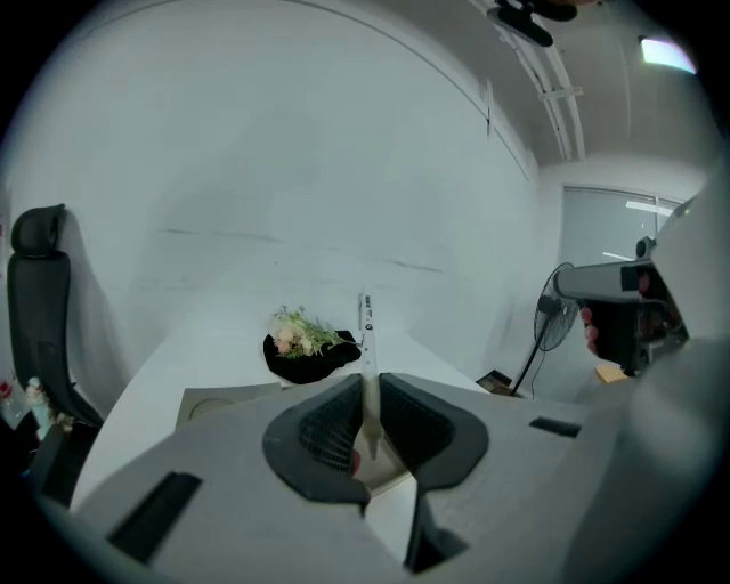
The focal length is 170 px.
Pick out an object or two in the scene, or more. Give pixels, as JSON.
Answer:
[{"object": "pen", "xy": [367, 341]}]

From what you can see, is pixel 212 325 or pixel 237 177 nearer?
pixel 237 177

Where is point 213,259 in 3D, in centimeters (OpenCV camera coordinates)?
(-41.4, -8.7, 37.3)

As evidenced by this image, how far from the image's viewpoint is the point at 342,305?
1.933ft

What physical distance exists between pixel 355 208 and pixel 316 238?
0.160 metres

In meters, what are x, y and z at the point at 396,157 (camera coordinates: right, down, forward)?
(0.107, -0.485, 0.528)

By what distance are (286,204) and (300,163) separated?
0.129 meters

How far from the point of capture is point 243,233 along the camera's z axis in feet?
1.295

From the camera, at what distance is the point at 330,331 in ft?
1.853

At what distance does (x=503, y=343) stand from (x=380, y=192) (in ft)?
7.040

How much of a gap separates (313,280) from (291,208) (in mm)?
221

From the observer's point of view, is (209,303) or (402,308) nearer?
(209,303)

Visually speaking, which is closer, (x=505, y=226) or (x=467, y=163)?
(x=467, y=163)

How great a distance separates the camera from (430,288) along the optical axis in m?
0.773

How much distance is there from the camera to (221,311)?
16.25 inches

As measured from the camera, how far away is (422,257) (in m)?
0.700

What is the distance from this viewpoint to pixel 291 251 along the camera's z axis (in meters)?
0.468

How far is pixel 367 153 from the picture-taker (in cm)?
48.1
